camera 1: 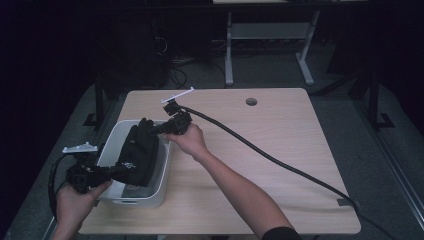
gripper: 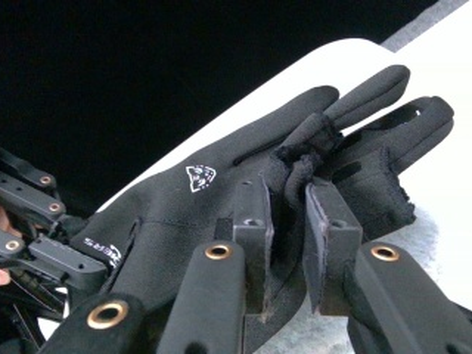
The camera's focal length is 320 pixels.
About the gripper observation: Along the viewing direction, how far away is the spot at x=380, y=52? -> 8.0 inches
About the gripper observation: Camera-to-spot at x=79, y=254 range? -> 7.1 inches
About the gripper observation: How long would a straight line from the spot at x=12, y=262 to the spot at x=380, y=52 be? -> 9.8 inches
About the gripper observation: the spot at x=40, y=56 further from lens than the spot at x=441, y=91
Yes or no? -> yes
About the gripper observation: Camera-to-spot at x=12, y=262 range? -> 6.8 inches
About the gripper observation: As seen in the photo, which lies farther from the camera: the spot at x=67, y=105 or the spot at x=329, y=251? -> the spot at x=67, y=105
